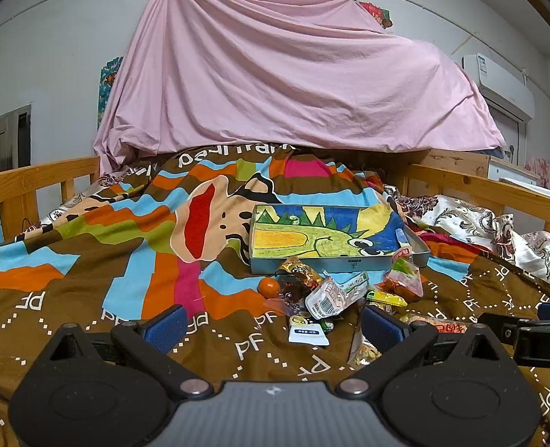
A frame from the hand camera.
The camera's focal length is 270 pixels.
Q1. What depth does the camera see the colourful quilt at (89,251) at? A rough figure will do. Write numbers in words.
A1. Three hundred twenty-two millimetres.

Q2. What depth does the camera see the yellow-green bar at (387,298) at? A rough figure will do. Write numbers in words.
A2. Three hundred twenty-seven millimetres.

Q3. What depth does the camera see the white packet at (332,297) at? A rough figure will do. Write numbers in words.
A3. Three hundred forty-four millimetres.

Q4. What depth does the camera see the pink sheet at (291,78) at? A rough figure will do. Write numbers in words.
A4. Eight hundred fifty-seven millimetres.

